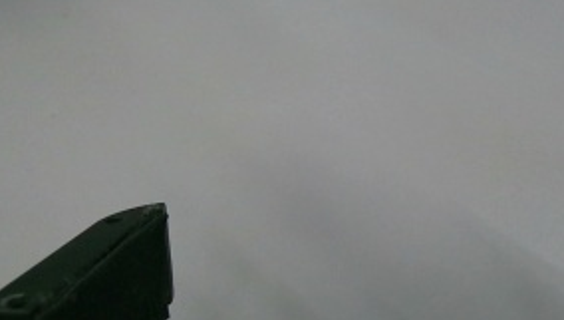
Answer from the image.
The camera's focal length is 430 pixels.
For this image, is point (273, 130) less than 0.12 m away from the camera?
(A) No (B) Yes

(A)

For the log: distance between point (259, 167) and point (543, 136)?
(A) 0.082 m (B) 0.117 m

(B)

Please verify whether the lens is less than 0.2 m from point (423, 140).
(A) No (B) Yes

(B)

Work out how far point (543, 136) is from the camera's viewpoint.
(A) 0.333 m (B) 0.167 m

(B)

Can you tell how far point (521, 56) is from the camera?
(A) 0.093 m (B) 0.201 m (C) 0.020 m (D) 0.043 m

(B)

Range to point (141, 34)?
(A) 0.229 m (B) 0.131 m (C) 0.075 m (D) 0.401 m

(A)

